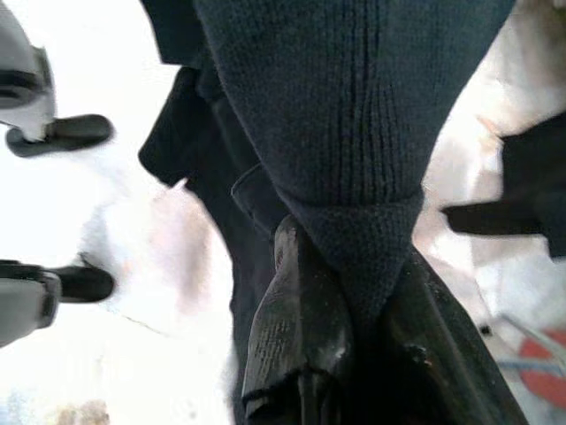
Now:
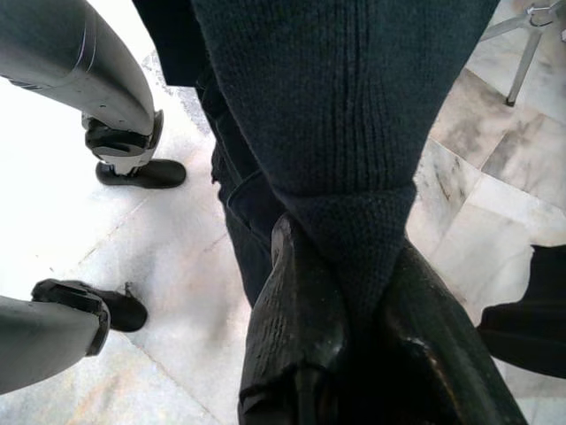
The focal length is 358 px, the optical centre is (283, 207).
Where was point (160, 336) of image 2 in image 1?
[133, 296]
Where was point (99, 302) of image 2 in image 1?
[39, 269]
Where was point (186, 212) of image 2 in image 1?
[124, 167]
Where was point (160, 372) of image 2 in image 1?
[144, 329]
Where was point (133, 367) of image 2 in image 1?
[114, 332]
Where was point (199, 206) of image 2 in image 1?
[136, 157]
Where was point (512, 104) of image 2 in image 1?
out of view
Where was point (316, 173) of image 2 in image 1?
on the gripper
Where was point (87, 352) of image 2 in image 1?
[39, 323]
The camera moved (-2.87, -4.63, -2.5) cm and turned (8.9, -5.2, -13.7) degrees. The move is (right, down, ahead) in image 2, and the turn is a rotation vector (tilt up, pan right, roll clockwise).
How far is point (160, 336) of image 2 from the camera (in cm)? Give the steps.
Match in image 1: (133, 296)
Lens distortion: small
Corrected for the turn = (133, 296) rotated by (-8.9, 5.2, 13.7) degrees = (141, 317)
Shift in x = 141 - 160 = -19 px
Pixels from centre = 141 - 283 = -142 px
Depth = (focal length · move right - pixels from centre · move ahead) / shift = (358 · (-2.87) - (-142) · (-2.5)) / (-19) = (-1027.46 - 355) / (-19) = -1382.46 / (-19) = 72.8 cm
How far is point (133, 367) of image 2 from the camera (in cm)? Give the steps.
Match in image 1: (114, 332)
Lens distortion: small
Corrected for the turn = (114, 332) rotated by (-8.9, 5.2, 13.7) degrees = (112, 349)
Shift in x = 112 - 133 = -21 px
Pixels from centre = 112 - 283 = -171 px
Depth = (focal length · move right - pixels from centre · move ahead) / shift = (358 · (-2.87) - (-171) · (-2.5)) / (-21) = (-1027.46 - 427.5) / (-21) = -1454.96 / (-21) = 69.3 cm
